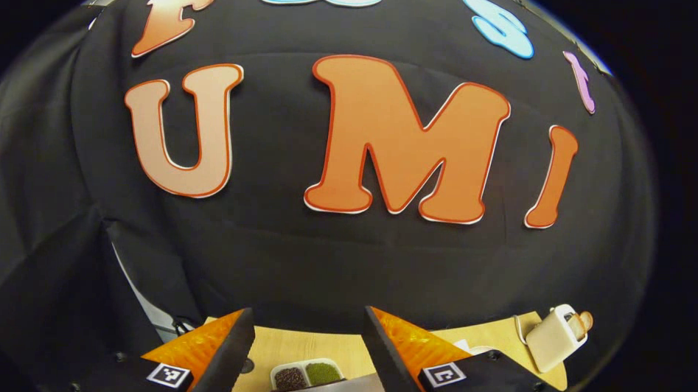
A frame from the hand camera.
the point at x=389, y=365 observed depth:
8.1 cm.
lens-to-point at x=435, y=266 distance:
44.6 cm.
d(the point at x=402, y=276, the point at x=389, y=365):
39.2 cm.
